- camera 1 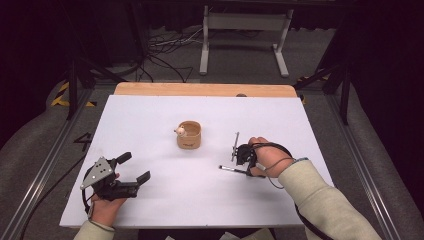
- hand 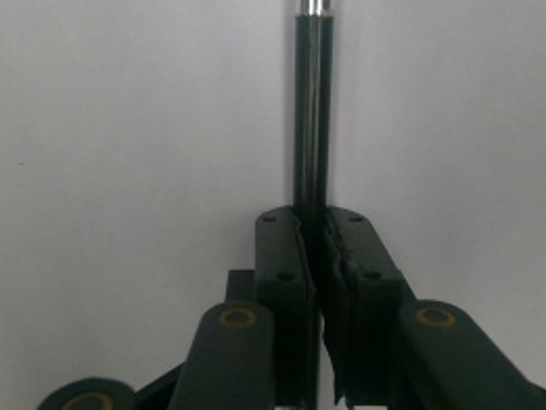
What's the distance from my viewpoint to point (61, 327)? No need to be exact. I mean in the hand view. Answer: Roughly 5 in
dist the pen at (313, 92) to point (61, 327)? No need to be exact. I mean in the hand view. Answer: Roughly 3 in
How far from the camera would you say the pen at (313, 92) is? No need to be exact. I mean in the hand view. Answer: Roughly 4 in
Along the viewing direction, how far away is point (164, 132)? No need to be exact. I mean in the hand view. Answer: Roughly 4 in
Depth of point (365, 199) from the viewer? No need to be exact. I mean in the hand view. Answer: Roughly 4 in
